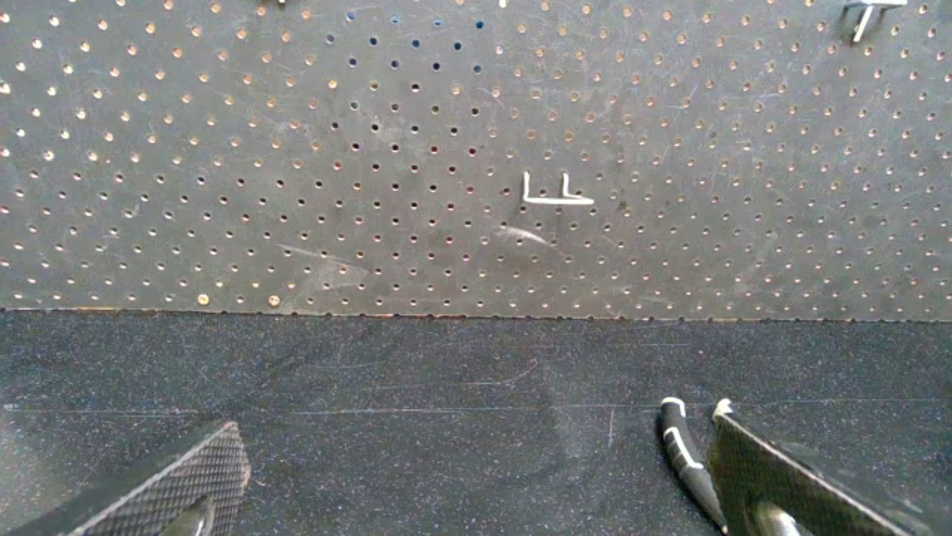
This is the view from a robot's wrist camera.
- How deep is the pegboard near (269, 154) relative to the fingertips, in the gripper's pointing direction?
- 9.4 inches
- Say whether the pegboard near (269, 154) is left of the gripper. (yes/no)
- yes
